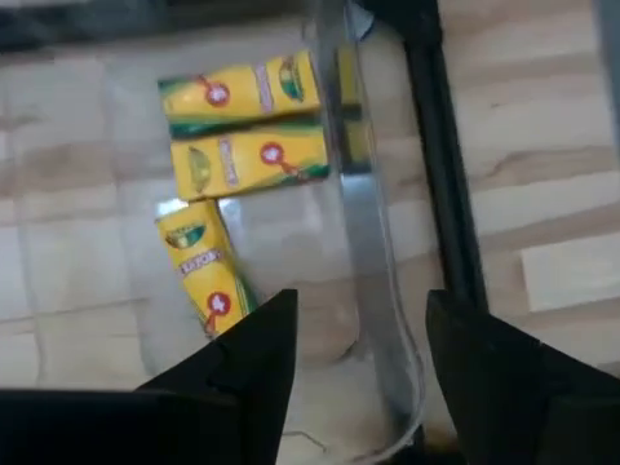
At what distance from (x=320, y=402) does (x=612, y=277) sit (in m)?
0.23

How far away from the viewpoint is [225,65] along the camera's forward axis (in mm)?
298

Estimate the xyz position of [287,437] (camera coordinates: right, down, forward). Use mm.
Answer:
(-15, 138, 282)

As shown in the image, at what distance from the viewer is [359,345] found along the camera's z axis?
0.941 ft

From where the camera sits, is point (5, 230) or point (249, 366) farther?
point (5, 230)

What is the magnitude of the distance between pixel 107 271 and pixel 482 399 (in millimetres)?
271

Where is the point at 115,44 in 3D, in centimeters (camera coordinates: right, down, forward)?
(-13.6, -13.1, 29.7)

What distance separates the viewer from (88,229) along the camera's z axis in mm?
289

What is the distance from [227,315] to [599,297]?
0.849ft

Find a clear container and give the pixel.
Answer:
(361, 247)

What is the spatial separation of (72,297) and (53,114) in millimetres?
127

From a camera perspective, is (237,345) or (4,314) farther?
(4,314)

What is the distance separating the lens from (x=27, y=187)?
29.0 cm

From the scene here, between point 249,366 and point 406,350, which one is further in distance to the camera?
point 406,350

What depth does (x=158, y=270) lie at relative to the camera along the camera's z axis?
0.29 meters

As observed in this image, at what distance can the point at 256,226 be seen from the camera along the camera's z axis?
29.1 cm

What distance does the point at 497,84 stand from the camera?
29.4cm

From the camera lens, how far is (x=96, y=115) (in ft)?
0.97
